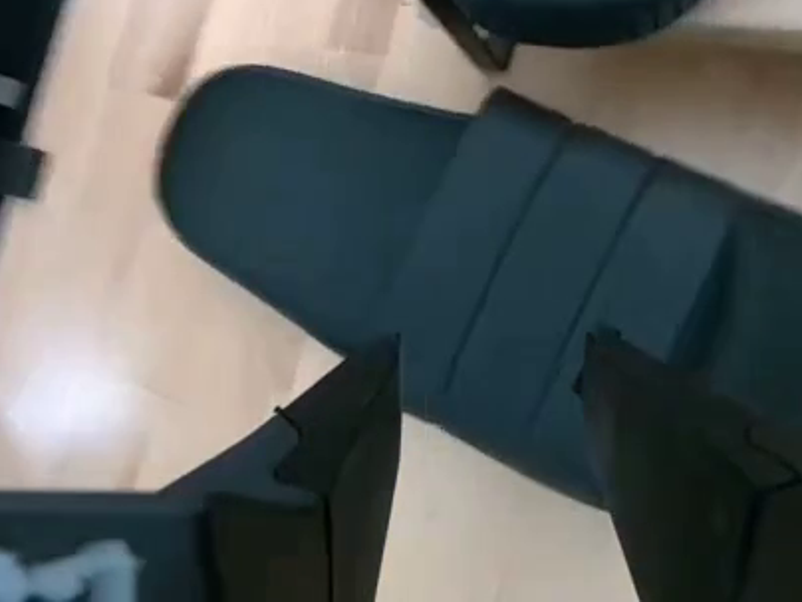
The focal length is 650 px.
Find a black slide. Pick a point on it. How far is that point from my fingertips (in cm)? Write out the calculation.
Where the fingertips would meet: at (490, 359), depth: about 10.9 cm
Black slide: at (479, 233), depth: about 18.1 cm
Forward = object depth - fingertip depth = 18.1 - 10.9 = 7.2 cm
Right of the fingertips: about 0.4 cm
Down from the fingertips: about -2.3 cm
Total distance = sqrt(forward^2 + right^2 + down^2) = sqrt(7.2^2 + 0.4^2 + (-2.3)^2) = 7.6 cm
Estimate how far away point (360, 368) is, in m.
0.089
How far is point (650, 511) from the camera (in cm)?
8.0
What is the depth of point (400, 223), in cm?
21.8
